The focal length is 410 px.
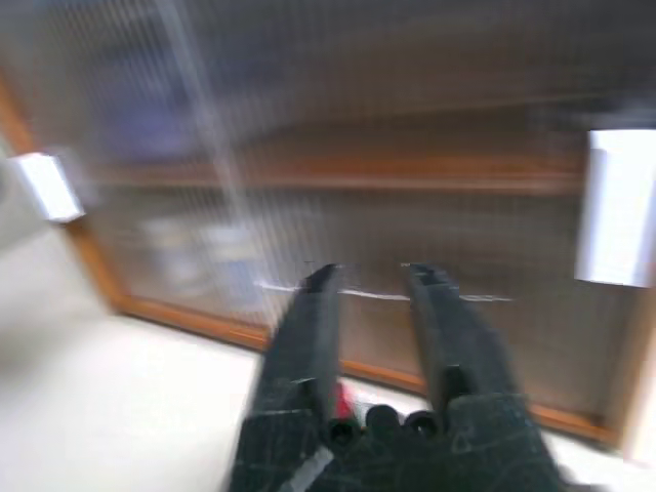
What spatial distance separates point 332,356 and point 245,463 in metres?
0.029

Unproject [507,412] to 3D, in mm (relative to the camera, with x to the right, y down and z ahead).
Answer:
(29, 26, 63)

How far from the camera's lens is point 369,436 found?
62 millimetres

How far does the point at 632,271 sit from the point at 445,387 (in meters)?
0.211

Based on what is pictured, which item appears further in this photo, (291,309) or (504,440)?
(291,309)

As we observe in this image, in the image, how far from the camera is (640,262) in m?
0.219

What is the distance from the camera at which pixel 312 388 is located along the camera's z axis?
0.073 metres

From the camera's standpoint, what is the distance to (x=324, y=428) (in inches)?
2.51

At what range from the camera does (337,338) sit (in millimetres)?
93

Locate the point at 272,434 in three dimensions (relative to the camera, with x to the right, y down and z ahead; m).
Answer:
(-0.008, 0.030, 0.064)

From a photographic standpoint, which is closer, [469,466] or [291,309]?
[469,466]

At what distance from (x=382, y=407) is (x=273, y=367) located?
22 millimetres

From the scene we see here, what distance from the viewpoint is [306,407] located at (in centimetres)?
7.1

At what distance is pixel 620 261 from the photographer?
224mm

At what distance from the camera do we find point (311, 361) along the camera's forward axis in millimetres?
77

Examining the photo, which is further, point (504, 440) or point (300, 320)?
point (300, 320)

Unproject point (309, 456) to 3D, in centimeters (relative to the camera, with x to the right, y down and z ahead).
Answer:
(-0.2, 3.1, 5.9)

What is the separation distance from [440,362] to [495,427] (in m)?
0.017

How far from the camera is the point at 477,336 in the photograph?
81mm

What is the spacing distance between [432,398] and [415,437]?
0.017 m
